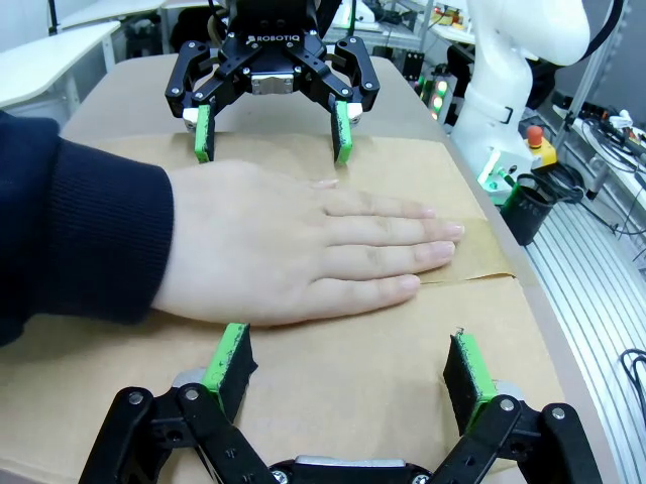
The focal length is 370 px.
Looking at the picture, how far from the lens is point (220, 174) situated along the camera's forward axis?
0.531 feet

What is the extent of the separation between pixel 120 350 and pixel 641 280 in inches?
34.01

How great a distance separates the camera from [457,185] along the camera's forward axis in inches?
9.66

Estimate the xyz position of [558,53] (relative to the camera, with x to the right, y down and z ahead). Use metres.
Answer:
(0.345, -0.287, 0.407)

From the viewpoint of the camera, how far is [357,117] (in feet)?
0.790

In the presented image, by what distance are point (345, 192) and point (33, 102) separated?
1107 mm

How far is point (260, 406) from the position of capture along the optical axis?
134 millimetres

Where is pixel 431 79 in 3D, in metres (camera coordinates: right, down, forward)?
(0.607, -0.963, 1.875)

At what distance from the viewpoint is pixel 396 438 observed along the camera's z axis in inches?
4.93

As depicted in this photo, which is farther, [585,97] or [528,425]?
[585,97]

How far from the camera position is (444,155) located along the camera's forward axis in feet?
0.884

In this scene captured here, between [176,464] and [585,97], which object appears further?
[585,97]

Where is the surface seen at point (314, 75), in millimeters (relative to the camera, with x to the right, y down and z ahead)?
(-7, -120, 235)

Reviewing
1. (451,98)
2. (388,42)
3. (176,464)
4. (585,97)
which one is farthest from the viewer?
(451,98)

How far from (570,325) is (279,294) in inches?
20.60

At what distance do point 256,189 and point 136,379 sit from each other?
0.328 ft

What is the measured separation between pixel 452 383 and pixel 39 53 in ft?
4.166

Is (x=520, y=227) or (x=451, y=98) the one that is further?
(x=451, y=98)

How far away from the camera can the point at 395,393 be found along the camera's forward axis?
13.8cm

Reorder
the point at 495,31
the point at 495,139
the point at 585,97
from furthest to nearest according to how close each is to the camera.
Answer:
the point at 585,97 → the point at 495,139 → the point at 495,31

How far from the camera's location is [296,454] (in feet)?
0.390

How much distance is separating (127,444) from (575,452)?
0.364 feet

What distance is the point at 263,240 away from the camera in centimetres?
16.0
